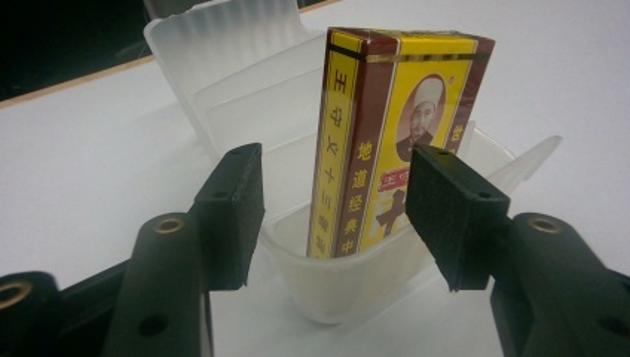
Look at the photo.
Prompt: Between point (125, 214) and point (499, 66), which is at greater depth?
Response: point (499, 66)

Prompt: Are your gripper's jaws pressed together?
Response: No, there is a gap between them.

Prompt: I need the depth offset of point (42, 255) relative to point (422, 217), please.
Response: roughly 11.3 centimeters

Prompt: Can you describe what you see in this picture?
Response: A yellow and dark red cardboard packet with Chinese writing and a man's portrait stands in a translucent white plastic container on a white surface, with my black gripper jaws in front of it.

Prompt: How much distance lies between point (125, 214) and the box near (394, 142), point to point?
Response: roughly 20.4 centimeters

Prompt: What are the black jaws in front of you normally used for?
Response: Gripping and picking up objects

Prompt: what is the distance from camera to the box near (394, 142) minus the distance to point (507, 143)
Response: roughly -14.5 centimeters

